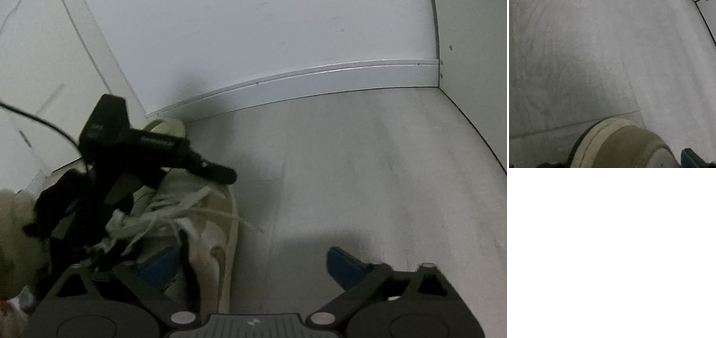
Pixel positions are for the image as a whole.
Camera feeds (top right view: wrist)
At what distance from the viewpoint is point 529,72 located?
16.3 centimetres

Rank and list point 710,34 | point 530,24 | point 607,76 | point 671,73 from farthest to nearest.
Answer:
1. point 710,34
2. point 671,73
3. point 607,76
4. point 530,24

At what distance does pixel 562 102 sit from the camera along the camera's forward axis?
0.170m

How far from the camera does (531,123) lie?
0.478 feet

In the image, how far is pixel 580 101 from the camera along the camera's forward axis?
18.2 cm

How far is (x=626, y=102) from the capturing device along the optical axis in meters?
0.216

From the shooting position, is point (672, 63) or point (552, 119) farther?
point (672, 63)

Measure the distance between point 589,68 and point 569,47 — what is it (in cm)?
2.7

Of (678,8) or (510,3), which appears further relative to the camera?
(678,8)

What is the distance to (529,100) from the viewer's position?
6.02 inches

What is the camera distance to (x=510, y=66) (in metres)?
0.155

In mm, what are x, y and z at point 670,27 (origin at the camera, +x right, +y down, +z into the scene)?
(100, -101, 366)

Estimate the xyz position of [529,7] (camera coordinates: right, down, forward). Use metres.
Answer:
(-0.080, -0.073, 0.190)

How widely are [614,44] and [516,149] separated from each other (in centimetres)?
15.7

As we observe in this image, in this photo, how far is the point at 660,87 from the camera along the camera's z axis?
267 mm

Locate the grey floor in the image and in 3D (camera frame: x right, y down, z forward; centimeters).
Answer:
(563, 36), at (-4.7, -4.5, 20.1)

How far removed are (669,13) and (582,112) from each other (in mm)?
295

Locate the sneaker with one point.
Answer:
[624,159]

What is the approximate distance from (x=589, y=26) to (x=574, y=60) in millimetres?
53
